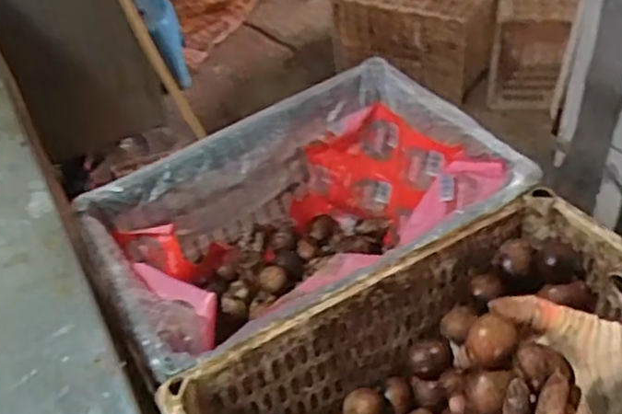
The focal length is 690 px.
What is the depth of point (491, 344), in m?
0.517
